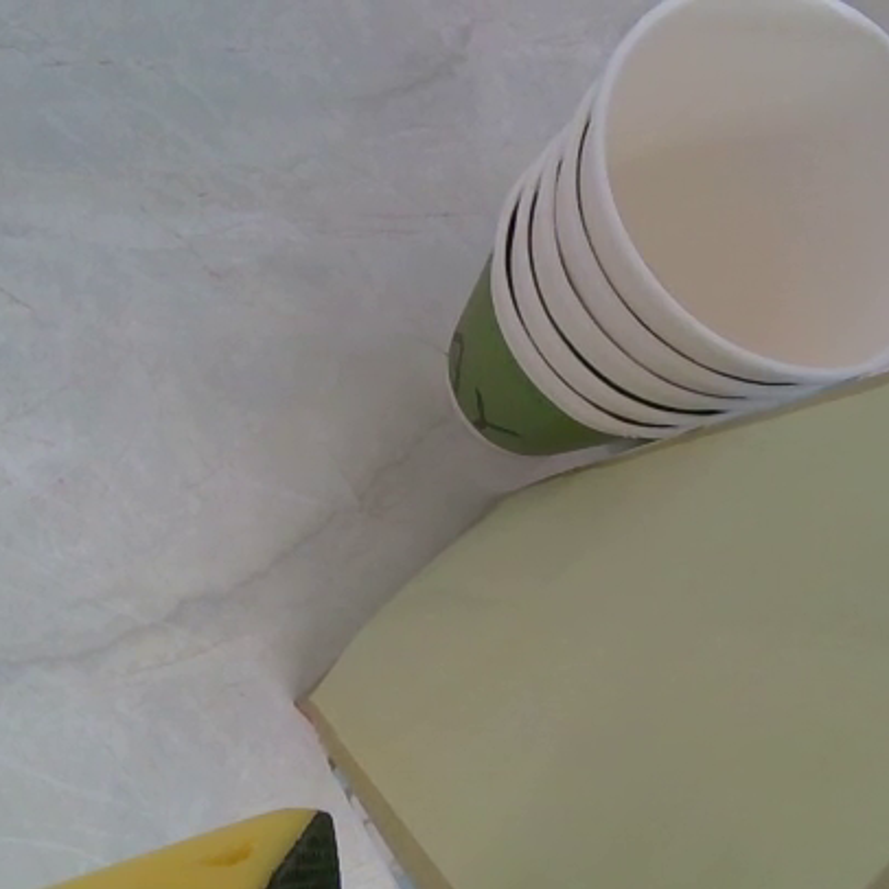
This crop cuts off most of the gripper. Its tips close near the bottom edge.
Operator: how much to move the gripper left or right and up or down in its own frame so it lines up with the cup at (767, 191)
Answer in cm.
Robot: right 6.4 centimeters; up 5.4 centimeters
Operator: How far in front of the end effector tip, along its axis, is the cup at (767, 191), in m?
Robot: 0.160 meters
